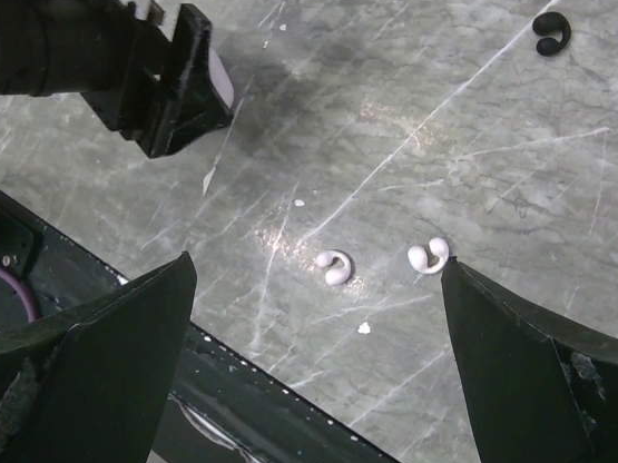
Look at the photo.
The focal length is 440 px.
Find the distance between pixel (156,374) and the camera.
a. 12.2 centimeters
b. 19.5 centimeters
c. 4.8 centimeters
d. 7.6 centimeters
a.
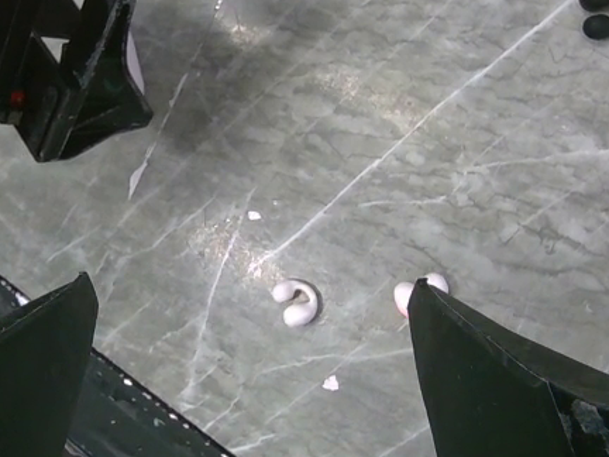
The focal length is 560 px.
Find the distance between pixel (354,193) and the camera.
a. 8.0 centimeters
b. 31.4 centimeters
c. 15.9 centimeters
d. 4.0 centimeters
b.
